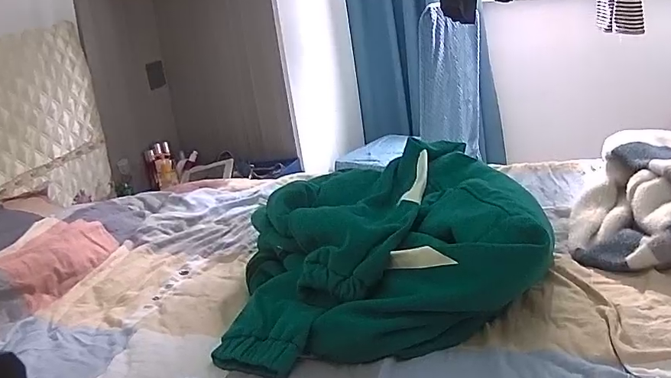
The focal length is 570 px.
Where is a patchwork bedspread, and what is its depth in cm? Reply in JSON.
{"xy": [114, 299], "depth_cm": 84.7}
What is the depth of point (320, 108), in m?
2.013
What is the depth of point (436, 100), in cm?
180.0
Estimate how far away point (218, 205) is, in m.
1.161
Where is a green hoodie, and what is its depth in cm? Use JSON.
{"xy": [403, 258], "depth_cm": 62.3}
